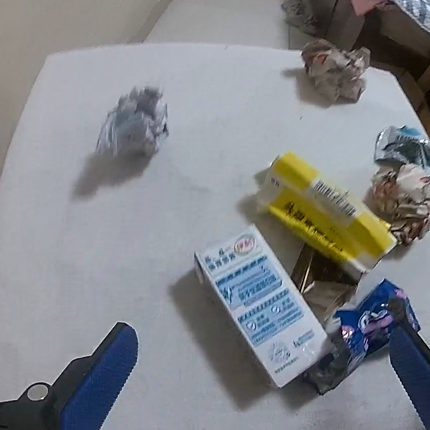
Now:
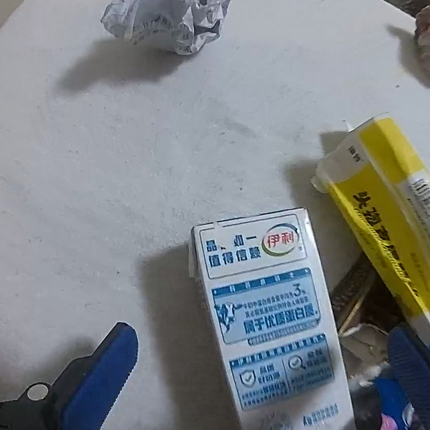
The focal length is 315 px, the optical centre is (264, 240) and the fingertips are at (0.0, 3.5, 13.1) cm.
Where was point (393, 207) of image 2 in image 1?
[308, 205]
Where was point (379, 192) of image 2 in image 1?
[297, 199]
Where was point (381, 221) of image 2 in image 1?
[305, 215]
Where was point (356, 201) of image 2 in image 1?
[286, 209]
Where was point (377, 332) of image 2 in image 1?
[330, 284]
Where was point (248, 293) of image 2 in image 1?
[235, 278]
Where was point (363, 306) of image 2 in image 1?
[312, 269]
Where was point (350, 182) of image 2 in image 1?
[278, 200]
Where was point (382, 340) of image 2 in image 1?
[337, 290]
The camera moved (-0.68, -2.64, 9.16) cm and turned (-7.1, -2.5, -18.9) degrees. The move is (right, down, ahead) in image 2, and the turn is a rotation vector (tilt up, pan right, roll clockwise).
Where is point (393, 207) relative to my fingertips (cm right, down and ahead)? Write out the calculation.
In image 1: (308, 205)
Lens distortion: too large to triangulate
Depth by eye ≈ 14.4 cm
Right of the camera ≈ 6.3 cm
Down from the camera ≈ -1.6 cm
From the fingertips = (right, down, depth) - fingertips = (6.3, -1.6, 14.4) - (0.0, 3.5, 13.1) = (6.3, -5.1, 1.3) cm
Between the fingers? no
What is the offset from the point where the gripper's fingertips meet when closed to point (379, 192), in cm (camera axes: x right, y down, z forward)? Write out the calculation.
In image 1: (297, 199)
Lens distortion: too large to triangulate
Depth by eye ≈ 14.7 cm
Right of the camera ≈ 5.7 cm
Down from the camera ≈ -2.4 cm
From the fingertips = (right, down, depth) - fingertips = (5.7, -2.4, 14.7) - (0.0, 3.5, 13.1) = (5.7, -5.9, 1.6) cm
Between the fingers? no
